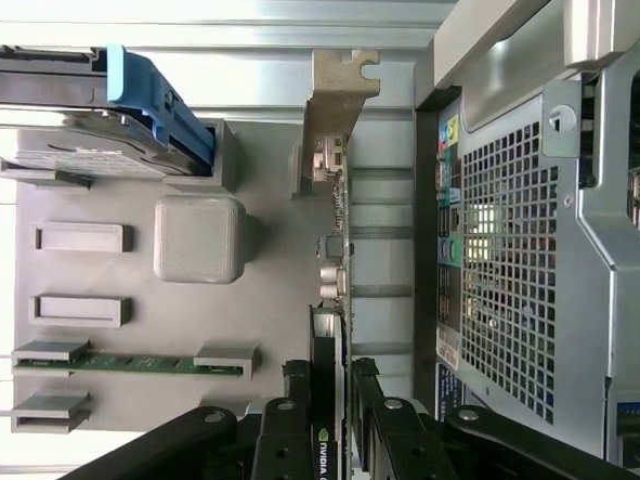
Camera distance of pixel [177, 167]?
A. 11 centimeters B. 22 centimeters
B
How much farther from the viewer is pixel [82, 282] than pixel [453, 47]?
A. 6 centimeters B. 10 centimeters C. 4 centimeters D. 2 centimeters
A
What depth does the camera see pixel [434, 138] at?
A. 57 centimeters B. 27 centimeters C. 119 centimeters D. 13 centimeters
B
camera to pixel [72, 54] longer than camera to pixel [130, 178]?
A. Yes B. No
B
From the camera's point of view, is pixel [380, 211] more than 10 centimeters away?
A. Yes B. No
A
